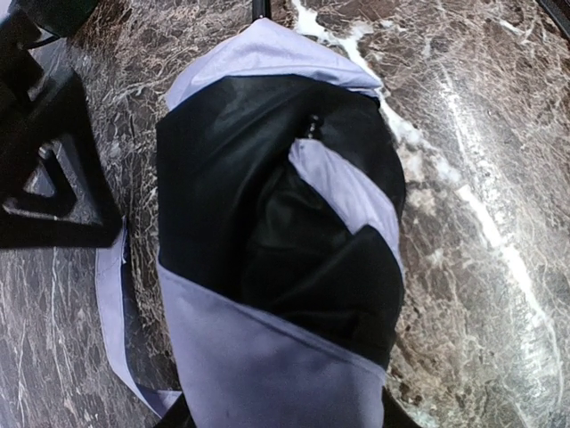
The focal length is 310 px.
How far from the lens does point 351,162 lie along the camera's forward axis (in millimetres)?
61

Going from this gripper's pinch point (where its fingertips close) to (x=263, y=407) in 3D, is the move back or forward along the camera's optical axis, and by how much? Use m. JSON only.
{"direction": "back", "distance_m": 0.038}

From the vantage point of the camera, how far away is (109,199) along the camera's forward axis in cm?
11.8

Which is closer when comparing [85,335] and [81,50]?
[85,335]

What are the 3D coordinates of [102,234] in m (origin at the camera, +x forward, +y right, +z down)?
(0.120, -0.077, 0.008)

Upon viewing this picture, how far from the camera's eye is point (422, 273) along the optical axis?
0.094 m

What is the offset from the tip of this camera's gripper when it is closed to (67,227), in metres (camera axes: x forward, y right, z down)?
(0.007, -0.084, -0.049)

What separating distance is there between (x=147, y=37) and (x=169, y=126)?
170mm

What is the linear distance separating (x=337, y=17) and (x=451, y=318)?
13.4cm

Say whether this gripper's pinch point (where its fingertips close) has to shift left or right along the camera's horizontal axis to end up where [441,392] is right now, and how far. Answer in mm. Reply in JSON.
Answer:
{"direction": "right", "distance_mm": 55}

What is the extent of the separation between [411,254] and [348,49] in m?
0.088

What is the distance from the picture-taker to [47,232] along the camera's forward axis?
0.293 feet

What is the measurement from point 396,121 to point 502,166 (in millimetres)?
43

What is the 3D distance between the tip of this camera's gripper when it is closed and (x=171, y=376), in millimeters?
71

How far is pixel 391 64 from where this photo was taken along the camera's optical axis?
0.352 feet

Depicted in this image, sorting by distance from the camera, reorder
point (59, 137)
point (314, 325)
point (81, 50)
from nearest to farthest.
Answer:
point (314, 325)
point (59, 137)
point (81, 50)

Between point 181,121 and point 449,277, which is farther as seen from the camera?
point 449,277

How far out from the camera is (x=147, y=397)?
12.7 centimetres

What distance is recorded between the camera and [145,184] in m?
0.152

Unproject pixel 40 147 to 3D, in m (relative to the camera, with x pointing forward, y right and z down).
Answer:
(0.076, -0.076, -0.022)

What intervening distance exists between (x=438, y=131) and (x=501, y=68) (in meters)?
0.042

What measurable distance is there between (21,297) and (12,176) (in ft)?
0.767

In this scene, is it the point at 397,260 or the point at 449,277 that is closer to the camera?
the point at 397,260

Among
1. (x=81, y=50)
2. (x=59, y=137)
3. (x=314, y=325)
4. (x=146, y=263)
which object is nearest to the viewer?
(x=314, y=325)

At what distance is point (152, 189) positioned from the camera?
149 mm

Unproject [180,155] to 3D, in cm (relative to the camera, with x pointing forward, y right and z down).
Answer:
(6.0, -2.0, -1.2)

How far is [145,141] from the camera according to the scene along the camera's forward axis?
6.17 inches
